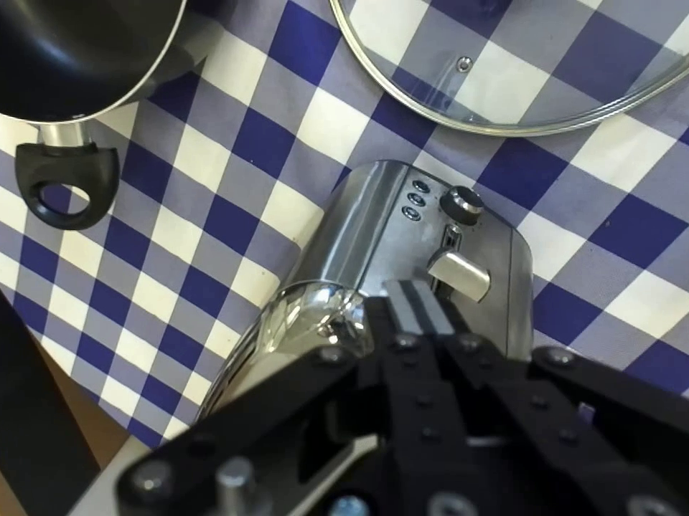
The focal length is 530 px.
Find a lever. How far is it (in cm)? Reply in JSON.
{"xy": [460, 274], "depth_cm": 25.0}
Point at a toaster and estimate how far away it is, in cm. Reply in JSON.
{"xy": [378, 243], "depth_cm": 29.1}
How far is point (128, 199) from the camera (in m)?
0.48
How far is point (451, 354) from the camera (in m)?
0.13
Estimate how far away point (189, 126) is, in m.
0.43
